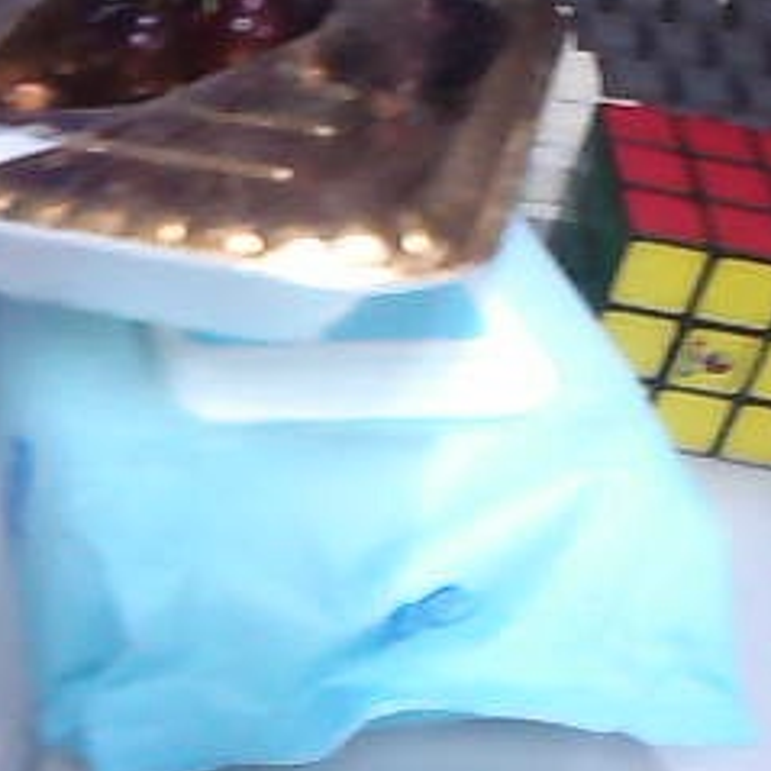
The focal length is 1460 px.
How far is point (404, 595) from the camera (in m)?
0.23
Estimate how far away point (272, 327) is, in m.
0.20
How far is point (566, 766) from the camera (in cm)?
26.3
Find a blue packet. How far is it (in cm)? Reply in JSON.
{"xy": [353, 553], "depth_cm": 22.8}
